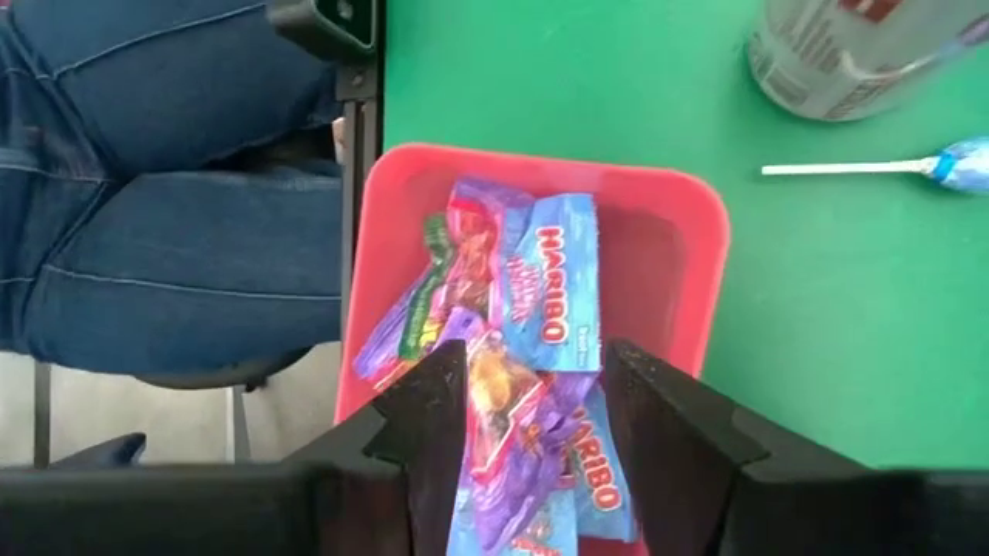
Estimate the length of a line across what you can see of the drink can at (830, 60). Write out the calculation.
Actual span ≈ 6.6 cm
Edge pixels: (750, 60), (952, 60)
Apparent span = 952 - 750 = 202 px
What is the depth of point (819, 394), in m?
0.20
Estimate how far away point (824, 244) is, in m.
0.20
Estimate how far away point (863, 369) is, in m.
0.20
